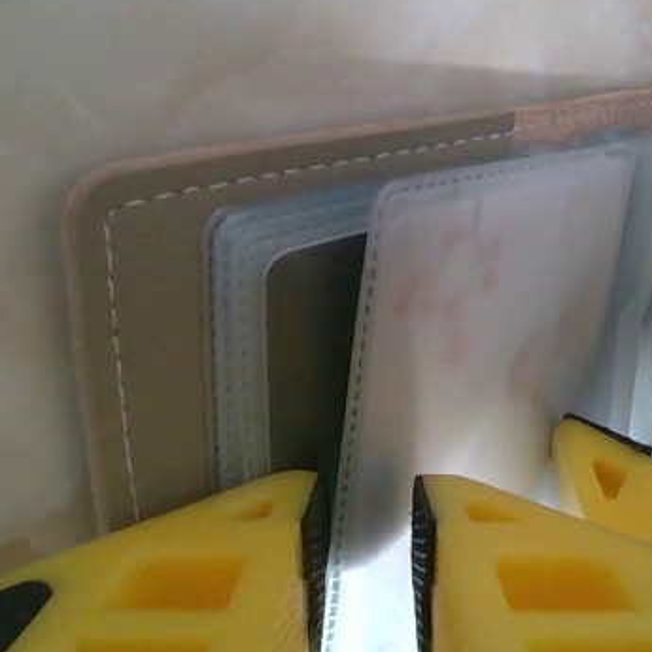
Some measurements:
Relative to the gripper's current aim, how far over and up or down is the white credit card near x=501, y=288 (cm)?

1.9 centimetres right and 1.8 centimetres up, roughly.

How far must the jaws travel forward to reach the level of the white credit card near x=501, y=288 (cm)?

2.4 centimetres.

